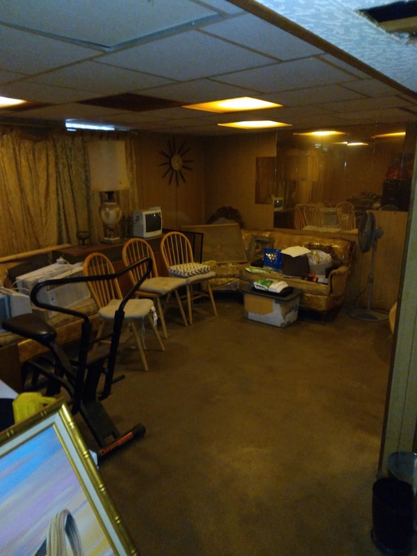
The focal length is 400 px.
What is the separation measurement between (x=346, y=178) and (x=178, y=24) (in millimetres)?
3687

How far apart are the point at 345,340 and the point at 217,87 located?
8.74 ft

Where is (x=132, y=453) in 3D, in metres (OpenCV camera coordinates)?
(-0.45, 1.04, 2.34)

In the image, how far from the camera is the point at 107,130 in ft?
14.5

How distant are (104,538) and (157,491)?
1183 mm

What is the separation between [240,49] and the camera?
5.31ft

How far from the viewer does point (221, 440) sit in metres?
2.44

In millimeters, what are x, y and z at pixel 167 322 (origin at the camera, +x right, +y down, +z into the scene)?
(-450, 490, 4371)

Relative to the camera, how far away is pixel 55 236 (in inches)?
161

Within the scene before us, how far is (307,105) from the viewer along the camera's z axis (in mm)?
3029

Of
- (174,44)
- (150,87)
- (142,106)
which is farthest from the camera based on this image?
(142,106)

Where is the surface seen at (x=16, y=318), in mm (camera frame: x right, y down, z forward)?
(-928, 195, 1913)

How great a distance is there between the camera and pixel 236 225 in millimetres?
5363

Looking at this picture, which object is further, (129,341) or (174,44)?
(129,341)

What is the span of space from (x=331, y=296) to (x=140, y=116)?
259 cm

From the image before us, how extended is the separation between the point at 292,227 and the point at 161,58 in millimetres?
3710

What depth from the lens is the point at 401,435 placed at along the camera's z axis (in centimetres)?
202

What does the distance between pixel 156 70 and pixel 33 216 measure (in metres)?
2.48

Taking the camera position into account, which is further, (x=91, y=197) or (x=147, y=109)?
(x=91, y=197)

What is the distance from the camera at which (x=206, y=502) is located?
2000mm

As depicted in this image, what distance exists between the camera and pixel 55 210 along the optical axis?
405 cm

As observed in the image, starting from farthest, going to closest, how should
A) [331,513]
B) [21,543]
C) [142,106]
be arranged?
[142,106] > [331,513] > [21,543]
